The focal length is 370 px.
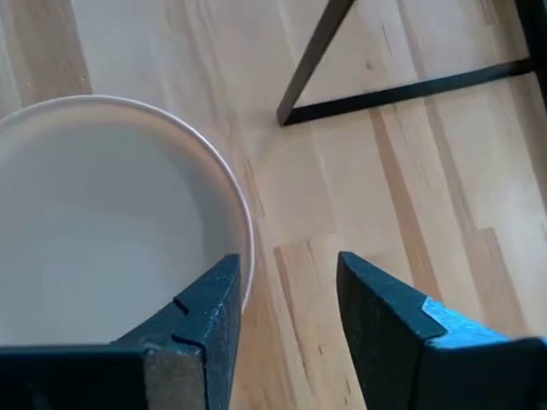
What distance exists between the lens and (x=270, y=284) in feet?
0.801

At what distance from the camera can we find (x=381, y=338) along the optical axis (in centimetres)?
7.7

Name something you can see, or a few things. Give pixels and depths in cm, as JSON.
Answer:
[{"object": "cream plate", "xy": [67, 228], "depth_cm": 22.3}]

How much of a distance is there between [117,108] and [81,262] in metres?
0.100

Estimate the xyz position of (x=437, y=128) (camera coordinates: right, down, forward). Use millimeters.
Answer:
(118, -56, 273)

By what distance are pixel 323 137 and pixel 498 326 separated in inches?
7.29

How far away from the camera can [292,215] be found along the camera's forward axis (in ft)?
0.820

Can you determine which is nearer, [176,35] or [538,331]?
[176,35]

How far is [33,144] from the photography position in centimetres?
22.3

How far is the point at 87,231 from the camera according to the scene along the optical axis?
0.225 m

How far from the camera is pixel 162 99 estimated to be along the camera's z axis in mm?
240

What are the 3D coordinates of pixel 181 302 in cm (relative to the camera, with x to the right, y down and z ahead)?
(-1.8, 1.9, 7.2)

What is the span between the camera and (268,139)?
0.251 meters

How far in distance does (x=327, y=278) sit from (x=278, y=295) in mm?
35

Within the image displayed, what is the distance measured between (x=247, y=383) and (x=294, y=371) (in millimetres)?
31

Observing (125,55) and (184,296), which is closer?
(184,296)

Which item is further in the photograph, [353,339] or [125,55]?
[125,55]

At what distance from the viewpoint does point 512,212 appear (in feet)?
0.914
